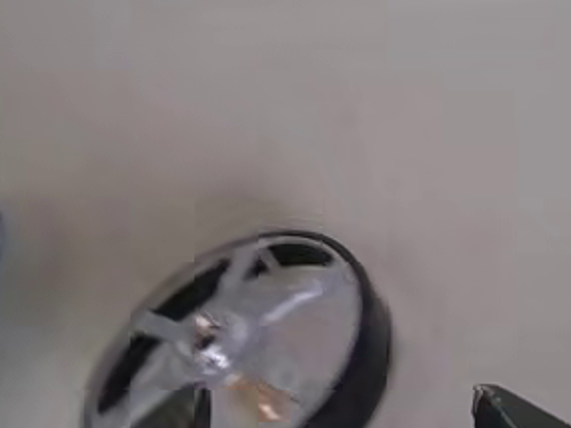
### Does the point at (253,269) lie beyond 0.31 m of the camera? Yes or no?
No

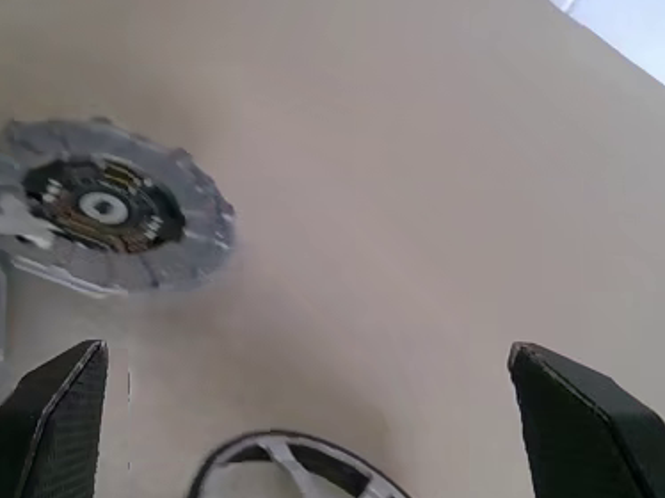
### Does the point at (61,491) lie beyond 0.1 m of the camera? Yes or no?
No

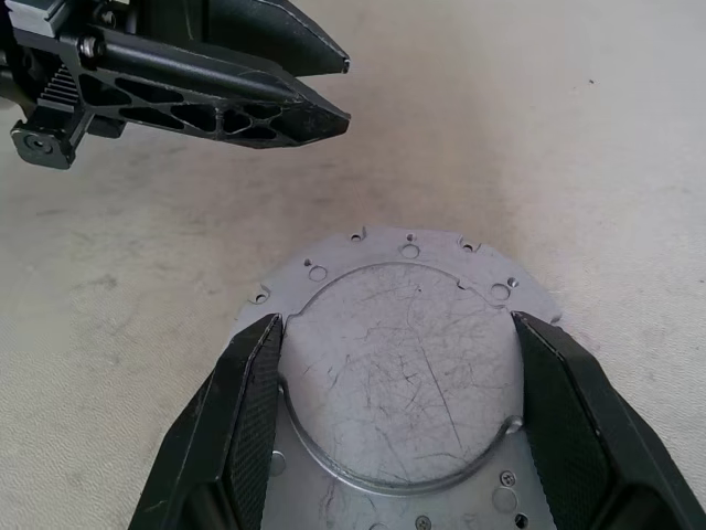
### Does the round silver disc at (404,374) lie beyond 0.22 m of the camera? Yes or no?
No

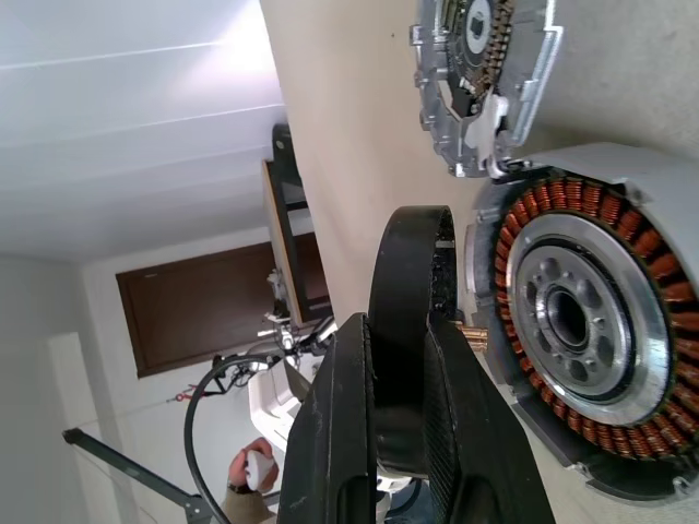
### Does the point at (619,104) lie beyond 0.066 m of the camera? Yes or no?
Yes

